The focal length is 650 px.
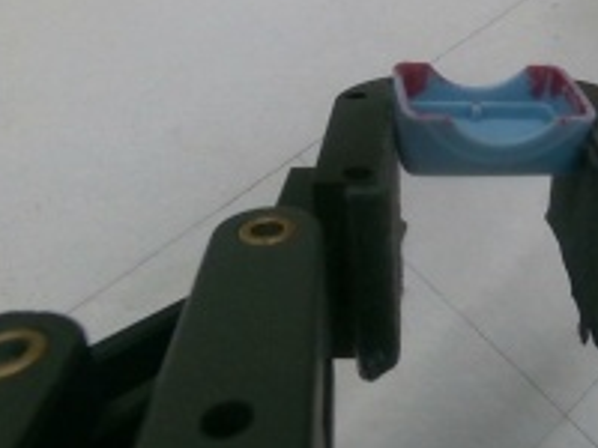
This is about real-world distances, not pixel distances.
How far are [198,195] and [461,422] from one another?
0.09m

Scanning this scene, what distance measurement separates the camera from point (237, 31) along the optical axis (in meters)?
0.20

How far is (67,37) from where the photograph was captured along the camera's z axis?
0.21 metres

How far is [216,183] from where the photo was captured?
0.17 meters

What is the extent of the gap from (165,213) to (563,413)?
10.6 cm

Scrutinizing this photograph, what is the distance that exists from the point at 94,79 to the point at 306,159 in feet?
0.23

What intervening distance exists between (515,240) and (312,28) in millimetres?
93

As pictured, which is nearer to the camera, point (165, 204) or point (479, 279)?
point (479, 279)

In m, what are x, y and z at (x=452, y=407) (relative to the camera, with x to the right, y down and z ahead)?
(0.032, 0.038, 0.133)

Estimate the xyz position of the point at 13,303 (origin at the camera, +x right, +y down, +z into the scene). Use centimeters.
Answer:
(-6.4, 1.8, 16.6)

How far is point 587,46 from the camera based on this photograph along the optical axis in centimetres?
17.7

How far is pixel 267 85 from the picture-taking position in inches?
7.45

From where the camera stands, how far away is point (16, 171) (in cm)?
18.7

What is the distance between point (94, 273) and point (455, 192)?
3.49 inches

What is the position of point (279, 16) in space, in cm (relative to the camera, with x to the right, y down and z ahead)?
(-0.5, -6.4, 20.3)

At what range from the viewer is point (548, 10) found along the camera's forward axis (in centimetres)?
18.7

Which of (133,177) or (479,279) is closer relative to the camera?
(479,279)

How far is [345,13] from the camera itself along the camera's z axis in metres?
0.20

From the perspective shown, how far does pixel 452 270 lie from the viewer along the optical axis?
0.490 feet

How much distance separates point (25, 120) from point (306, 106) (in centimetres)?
7.7
